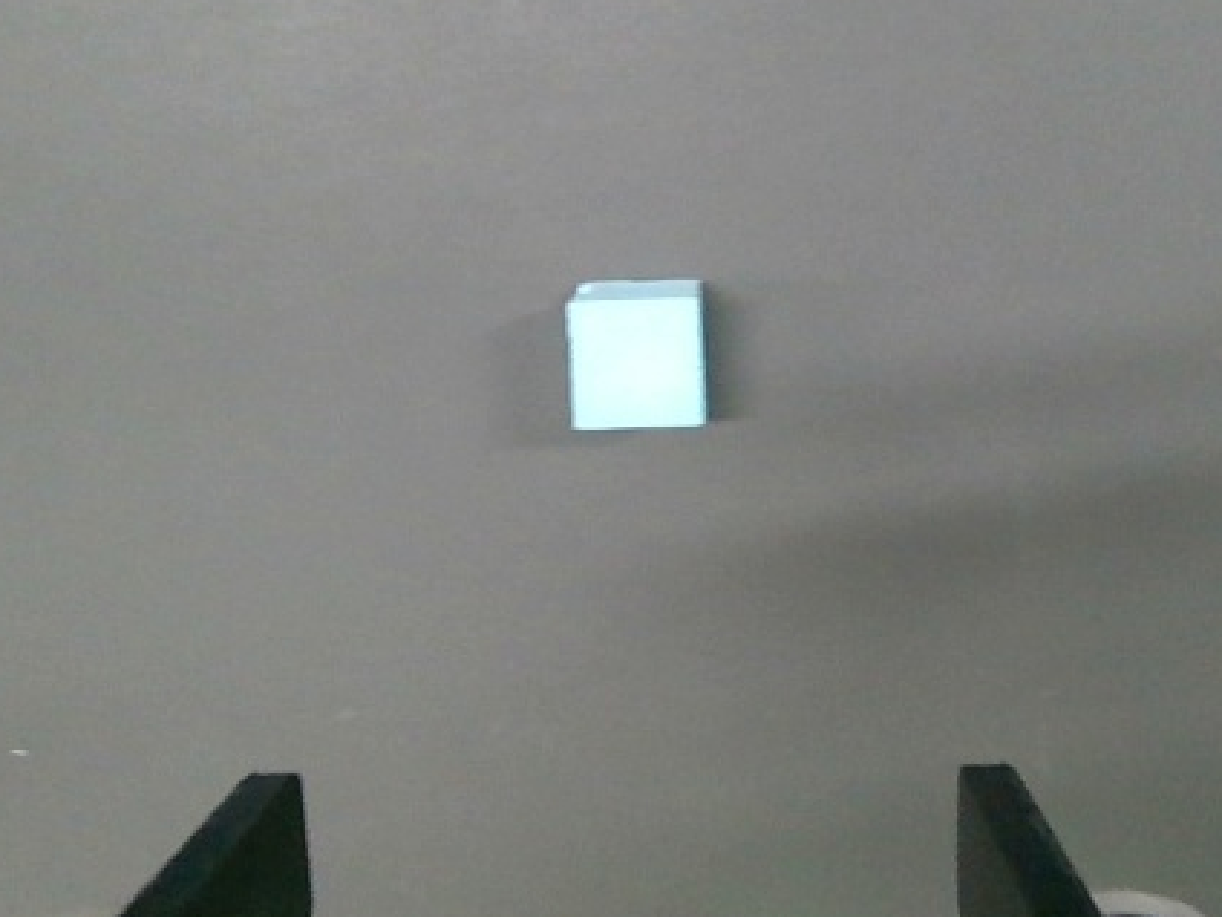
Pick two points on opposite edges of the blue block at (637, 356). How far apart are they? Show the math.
True size ≈ 6.4 cm
Opposite edges: (566, 356), (710, 356)
Size in the image = 710 − 566 = 144 px
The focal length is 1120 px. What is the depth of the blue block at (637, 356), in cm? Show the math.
Distance = focal length × true size / size in the image = 1120 × 6.4 / 144 = 49.8 cm
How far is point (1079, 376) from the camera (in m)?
0.57
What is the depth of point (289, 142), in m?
0.54
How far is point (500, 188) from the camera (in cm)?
54.3
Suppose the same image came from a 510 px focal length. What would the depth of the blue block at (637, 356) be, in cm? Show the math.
Distance = focal length × true size / size in the image = 510 × 6.4 / 144 = 22.7 cm
